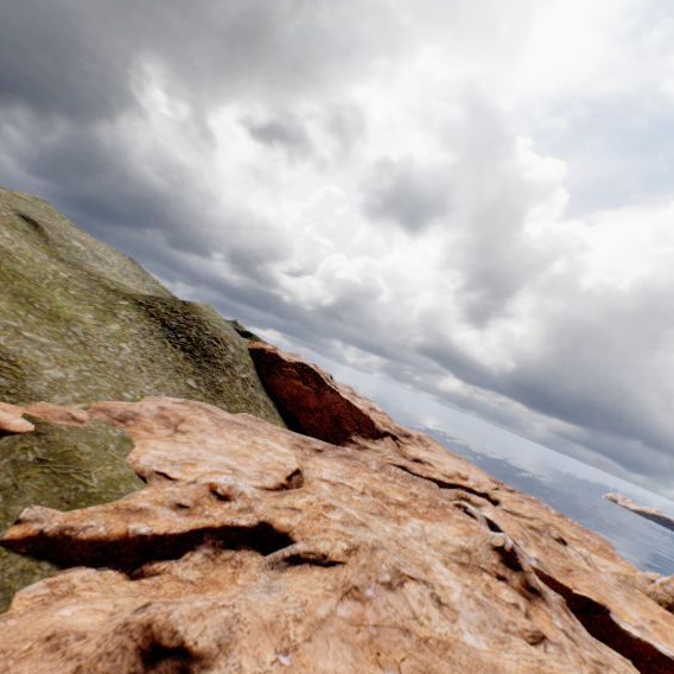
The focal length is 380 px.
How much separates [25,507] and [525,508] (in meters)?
56.0

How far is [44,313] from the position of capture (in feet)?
107

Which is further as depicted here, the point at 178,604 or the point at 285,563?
the point at 285,563

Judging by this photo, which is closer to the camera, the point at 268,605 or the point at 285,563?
the point at 268,605

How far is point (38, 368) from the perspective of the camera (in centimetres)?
2574

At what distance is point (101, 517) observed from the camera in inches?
702

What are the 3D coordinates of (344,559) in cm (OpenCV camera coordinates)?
(38, 1185, 1981)

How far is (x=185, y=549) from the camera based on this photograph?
1811 centimetres

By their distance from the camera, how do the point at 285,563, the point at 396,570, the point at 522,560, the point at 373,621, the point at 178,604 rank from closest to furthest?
the point at 178,604 < the point at 373,621 < the point at 285,563 < the point at 396,570 < the point at 522,560

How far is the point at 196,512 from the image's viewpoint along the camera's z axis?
2052cm

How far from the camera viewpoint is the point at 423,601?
20.4 meters

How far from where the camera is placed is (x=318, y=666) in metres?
13.0

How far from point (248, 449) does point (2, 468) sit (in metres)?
16.4

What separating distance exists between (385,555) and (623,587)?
4368cm

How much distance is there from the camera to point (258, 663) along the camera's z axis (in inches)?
469

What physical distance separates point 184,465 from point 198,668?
15.0m

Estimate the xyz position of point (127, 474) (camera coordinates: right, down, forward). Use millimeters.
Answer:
(-12707, 8368, 22310)

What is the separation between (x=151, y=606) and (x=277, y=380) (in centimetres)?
4253

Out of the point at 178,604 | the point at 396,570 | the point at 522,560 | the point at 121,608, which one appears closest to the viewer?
the point at 178,604

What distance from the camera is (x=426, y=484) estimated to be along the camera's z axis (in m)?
41.5

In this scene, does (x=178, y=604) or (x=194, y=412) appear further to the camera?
(x=194, y=412)

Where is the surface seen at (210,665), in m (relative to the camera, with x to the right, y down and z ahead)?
(-3.96, 10.27, 11.42)

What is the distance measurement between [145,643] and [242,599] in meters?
3.56
